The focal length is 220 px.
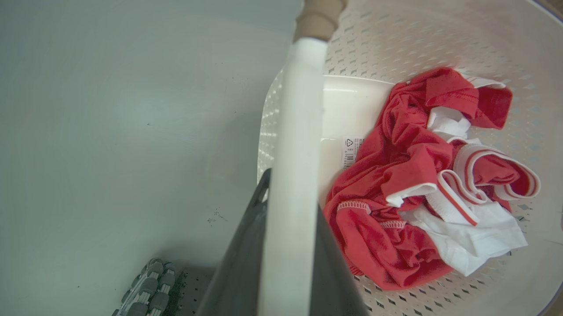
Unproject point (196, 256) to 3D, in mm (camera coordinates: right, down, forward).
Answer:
(-155, 163, 389)

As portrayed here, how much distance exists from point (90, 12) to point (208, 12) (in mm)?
161

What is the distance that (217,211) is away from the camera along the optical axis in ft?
1.289

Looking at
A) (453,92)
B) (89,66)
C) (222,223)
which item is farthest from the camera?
(222,223)

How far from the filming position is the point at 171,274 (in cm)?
33.4

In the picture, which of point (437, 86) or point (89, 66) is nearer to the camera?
point (437, 86)

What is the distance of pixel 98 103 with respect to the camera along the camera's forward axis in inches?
11.86

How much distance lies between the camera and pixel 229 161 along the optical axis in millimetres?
388

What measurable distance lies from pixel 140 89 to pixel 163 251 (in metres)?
0.268

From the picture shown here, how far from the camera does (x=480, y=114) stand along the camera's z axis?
209mm

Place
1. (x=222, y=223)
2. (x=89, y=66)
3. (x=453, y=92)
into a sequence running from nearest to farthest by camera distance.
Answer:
(x=453, y=92) < (x=89, y=66) < (x=222, y=223)

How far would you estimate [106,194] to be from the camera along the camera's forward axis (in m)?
0.329

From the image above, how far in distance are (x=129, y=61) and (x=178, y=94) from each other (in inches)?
3.03

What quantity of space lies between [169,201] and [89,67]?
0.227m

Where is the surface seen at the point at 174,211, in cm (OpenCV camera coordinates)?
(-18.2, 7.6, 36.3)

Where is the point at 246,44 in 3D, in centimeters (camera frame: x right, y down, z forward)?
(-5.7, -20.4, 35.0)

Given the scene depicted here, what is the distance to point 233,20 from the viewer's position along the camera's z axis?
33.6cm

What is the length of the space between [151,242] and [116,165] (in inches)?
5.50

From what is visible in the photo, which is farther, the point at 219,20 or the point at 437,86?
the point at 219,20

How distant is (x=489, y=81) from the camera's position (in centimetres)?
19.7

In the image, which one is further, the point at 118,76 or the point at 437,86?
the point at 118,76

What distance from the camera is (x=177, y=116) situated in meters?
0.337

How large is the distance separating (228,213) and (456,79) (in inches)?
14.78
